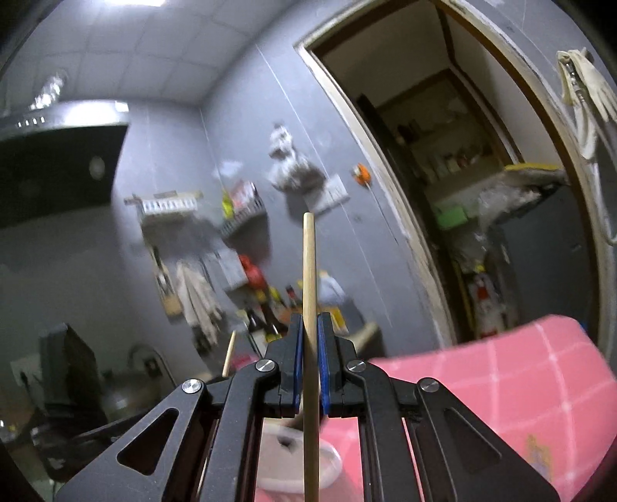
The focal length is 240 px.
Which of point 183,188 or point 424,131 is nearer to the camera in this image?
point 183,188

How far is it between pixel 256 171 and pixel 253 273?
0.47 metres

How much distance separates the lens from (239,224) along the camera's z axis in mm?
1002

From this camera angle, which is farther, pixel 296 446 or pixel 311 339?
pixel 296 446

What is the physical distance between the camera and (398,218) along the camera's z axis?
72.0cm

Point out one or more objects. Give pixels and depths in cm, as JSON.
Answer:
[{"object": "grey wall", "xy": [250, 154], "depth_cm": 103.0}]

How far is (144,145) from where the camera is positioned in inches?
35.15

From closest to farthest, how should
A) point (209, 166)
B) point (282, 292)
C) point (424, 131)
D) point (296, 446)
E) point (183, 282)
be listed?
point (296, 446), point (183, 282), point (282, 292), point (209, 166), point (424, 131)

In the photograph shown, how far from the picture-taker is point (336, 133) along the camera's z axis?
2.546ft

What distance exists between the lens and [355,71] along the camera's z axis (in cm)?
139.6

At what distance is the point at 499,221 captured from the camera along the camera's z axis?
838mm

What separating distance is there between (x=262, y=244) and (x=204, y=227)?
294mm

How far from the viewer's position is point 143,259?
0.77m

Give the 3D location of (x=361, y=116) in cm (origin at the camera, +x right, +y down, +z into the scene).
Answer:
(20.3, -52.3, 75.0)

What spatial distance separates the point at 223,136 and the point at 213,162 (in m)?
0.16

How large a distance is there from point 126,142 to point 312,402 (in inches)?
51.37

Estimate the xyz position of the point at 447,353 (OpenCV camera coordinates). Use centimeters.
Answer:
(27.8, 18.7, 37.9)

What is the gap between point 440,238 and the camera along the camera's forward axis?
136.1cm
